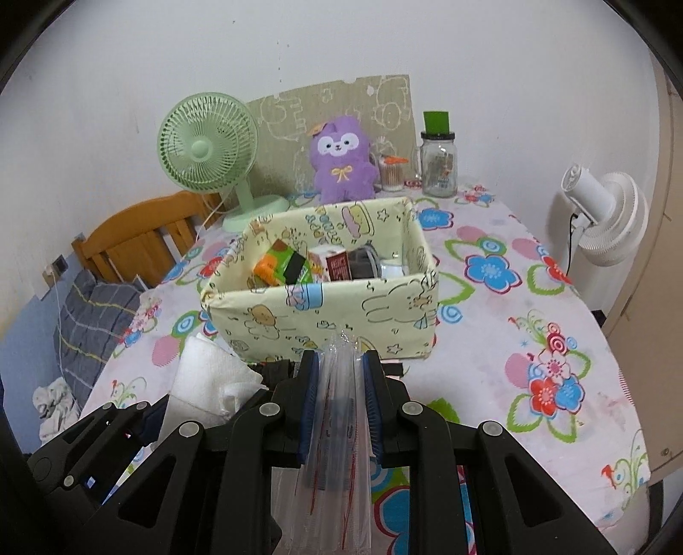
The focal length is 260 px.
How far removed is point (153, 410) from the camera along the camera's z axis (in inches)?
3.74

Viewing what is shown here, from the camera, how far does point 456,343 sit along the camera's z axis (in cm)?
23.8

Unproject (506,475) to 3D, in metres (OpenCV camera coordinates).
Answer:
(0.043, 0.047, 0.044)

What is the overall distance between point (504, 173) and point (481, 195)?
0.637ft

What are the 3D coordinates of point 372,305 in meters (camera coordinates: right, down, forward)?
(0.024, 0.009, 0.187)

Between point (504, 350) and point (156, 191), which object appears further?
point (156, 191)

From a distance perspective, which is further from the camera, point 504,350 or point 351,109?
point 351,109

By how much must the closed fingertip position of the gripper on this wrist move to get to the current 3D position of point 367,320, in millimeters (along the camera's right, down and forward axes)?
(20, -15, 69)

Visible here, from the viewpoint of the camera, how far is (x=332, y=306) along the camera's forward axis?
191mm

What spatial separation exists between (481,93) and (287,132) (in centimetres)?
50.4

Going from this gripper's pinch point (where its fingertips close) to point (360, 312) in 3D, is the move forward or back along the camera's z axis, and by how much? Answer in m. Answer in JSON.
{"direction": "forward", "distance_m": 0.064}

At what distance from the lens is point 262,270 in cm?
28.1

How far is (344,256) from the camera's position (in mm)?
242

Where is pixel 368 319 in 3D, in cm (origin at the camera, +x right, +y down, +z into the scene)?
(2.2, 2.0, 19.7)

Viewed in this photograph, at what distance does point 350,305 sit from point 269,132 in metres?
0.590

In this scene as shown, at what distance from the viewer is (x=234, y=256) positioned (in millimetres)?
260

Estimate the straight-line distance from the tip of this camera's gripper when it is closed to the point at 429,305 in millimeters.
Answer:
90

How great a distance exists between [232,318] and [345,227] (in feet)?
0.559

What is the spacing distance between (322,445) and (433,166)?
0.526m

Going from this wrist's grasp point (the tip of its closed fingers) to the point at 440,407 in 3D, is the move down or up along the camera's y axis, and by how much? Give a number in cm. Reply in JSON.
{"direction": "down", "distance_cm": 6.0}

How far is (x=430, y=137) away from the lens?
0.425 meters

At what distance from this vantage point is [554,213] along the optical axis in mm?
600

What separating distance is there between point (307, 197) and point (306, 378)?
598 millimetres

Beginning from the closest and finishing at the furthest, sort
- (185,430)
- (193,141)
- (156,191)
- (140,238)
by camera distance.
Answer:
1. (185,430)
2. (193,141)
3. (156,191)
4. (140,238)

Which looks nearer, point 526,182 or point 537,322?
point 537,322

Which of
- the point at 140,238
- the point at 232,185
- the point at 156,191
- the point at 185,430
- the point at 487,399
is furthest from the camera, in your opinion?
the point at 140,238

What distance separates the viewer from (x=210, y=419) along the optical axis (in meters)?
0.094
